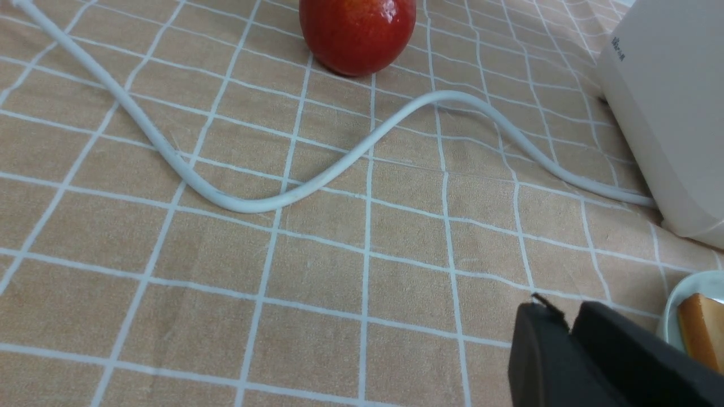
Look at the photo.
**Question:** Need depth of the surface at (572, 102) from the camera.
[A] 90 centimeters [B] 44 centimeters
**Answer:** B

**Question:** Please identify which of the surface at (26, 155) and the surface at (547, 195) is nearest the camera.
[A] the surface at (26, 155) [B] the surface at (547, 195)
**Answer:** A

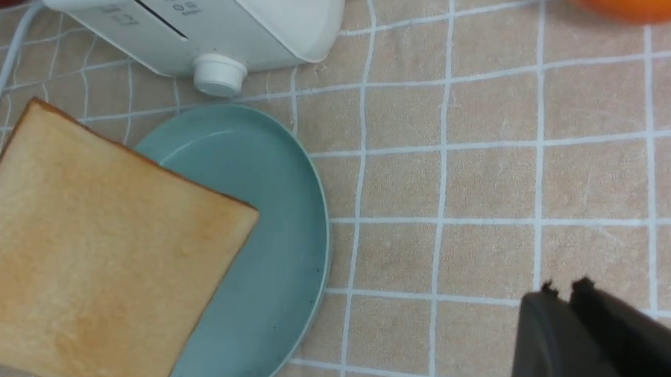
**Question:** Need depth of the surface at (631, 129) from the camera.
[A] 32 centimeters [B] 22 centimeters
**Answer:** A

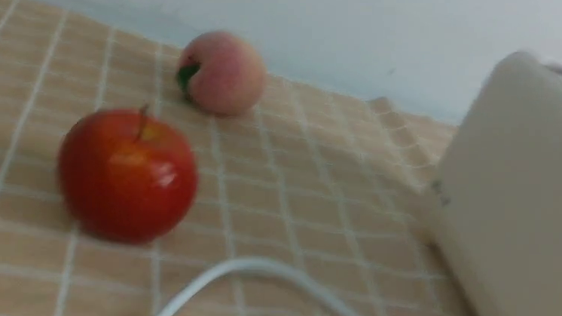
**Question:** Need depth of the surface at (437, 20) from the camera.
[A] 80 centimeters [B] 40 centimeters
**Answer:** A

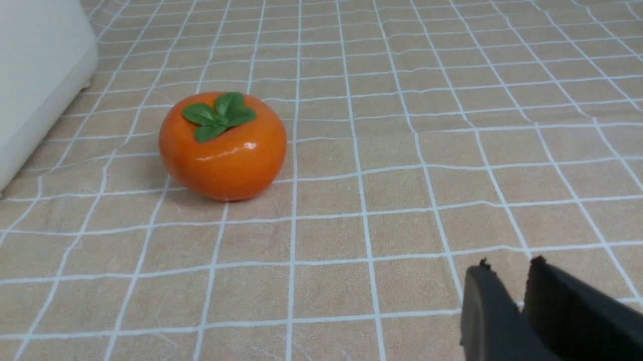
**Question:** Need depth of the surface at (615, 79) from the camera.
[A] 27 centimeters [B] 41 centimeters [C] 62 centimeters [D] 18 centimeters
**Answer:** B

